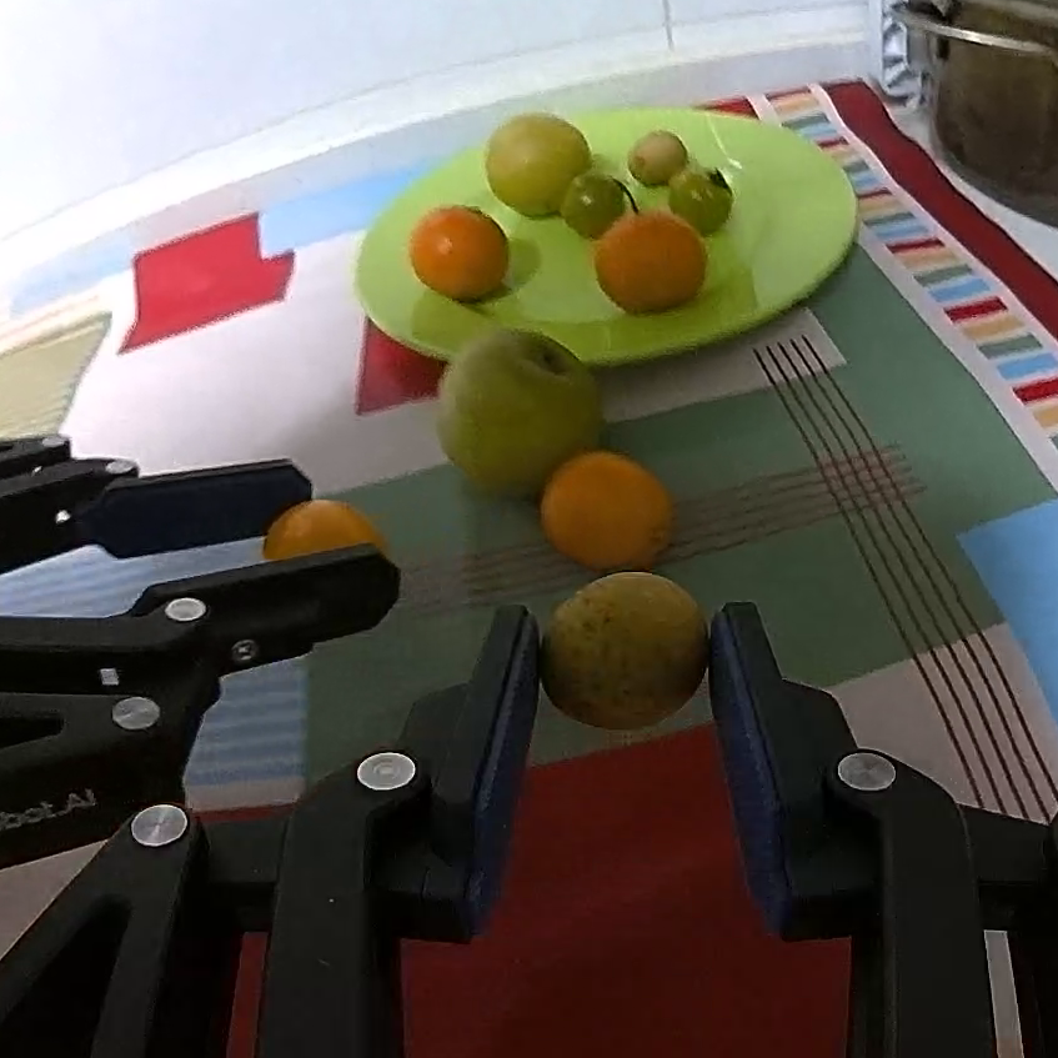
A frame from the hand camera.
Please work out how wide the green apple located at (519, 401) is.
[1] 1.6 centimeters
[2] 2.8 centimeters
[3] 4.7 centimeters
[3] 4.7 centimeters
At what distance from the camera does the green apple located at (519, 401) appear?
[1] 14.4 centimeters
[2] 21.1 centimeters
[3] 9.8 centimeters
[2] 21.1 centimeters
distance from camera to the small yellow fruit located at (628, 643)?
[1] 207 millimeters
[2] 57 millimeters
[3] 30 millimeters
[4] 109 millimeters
[4] 109 millimeters
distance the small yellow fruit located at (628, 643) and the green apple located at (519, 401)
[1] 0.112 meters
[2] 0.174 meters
[1] 0.112 meters
